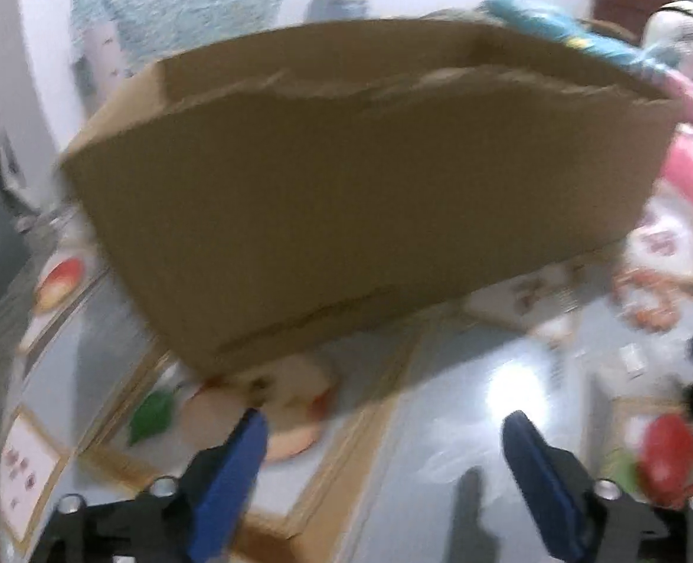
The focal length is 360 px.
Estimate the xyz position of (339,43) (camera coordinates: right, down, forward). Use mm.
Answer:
(-11, -199, 255)

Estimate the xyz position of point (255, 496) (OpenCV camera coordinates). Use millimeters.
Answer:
(-35, 76, 111)

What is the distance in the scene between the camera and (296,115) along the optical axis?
0.09 meters

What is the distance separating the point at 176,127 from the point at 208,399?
0.361 ft

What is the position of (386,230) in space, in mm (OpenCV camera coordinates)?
(14, -18, 125)

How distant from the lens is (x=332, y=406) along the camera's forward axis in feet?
0.45

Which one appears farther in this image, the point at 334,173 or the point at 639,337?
the point at 639,337

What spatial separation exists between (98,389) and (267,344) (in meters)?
0.10

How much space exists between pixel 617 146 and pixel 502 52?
192 millimetres

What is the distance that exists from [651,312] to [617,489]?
0.482ft

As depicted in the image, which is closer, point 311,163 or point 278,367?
point 311,163

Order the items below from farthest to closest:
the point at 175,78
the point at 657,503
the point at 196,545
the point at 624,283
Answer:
the point at 175,78 > the point at 624,283 > the point at 657,503 > the point at 196,545

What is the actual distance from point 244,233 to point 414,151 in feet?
0.18

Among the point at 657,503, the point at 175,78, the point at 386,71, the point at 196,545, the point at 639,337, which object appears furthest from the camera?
the point at 386,71

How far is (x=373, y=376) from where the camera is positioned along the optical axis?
14.4cm

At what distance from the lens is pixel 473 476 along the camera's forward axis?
0.11m

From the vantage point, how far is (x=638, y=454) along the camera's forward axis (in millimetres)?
102

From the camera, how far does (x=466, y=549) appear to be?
0.300 feet

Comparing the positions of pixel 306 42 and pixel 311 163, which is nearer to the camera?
pixel 311 163

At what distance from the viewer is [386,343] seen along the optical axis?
6.10 inches

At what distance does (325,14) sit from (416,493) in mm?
2236

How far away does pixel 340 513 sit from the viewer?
0.10 m

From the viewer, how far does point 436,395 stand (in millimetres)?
135
